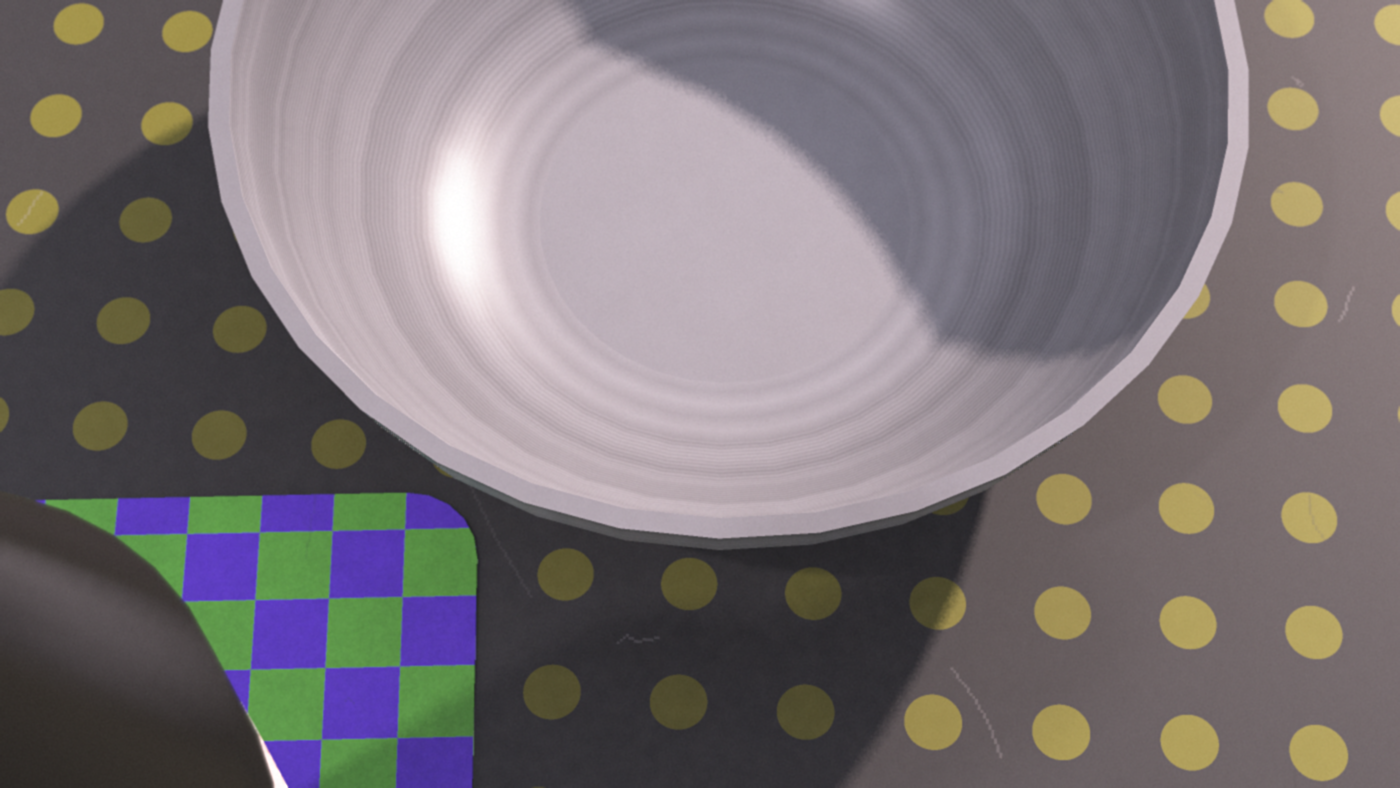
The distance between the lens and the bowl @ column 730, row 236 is 38.3cm.
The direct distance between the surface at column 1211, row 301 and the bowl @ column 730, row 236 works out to 8.1cm.
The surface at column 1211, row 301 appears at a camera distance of 38.3cm.
